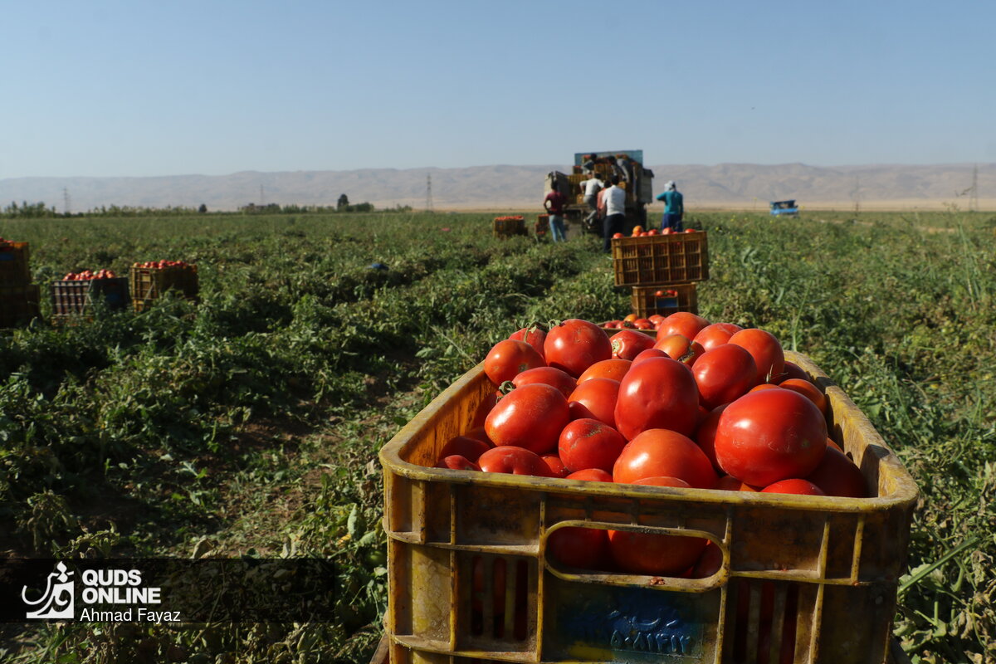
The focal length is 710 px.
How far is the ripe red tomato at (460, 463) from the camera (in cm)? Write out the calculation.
Edge pixels: (436, 465), (478, 468)
Physical size ≈ 11.3 cm
Size in the image = √((478 - 436)² + (468 - 465)²) = 42 px
Depth = focal length × physical size / size in the image = 710 × 11.3 / 42 = 191.0 cm
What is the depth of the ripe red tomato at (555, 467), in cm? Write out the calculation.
Edge pixels: (547, 454), (563, 477)
Physical size ≈ 8.5 cm
Size in the image = √((563 - 547)² + (477 - 454)²) = 28 px
Depth = focal length × physical size / size in the image = 710 × 8.5 / 28 = 215.5 cm
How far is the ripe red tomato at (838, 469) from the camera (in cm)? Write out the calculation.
Edge pixels: (823, 455), (866, 496)
Physical size ≈ 15.8 cm
Size in the image = √((866 - 823)² + (496 - 455)²) = 59 px
Depth = focal length × physical size / size in the image = 710 × 15.8 / 59 = 190.1 cm
